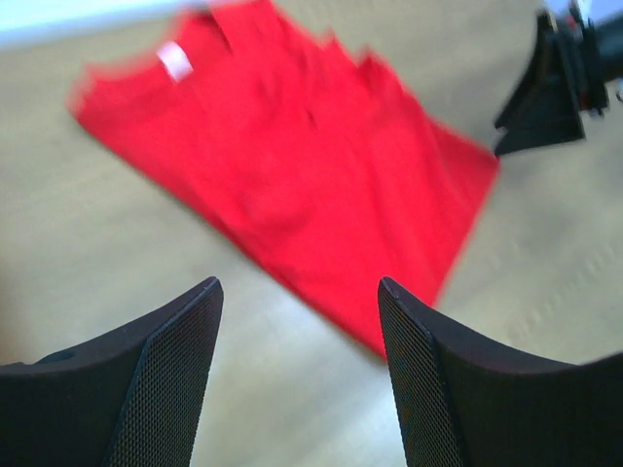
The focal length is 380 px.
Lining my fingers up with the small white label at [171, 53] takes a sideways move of 6 in to the left.
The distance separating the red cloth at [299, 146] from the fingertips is 11 in.
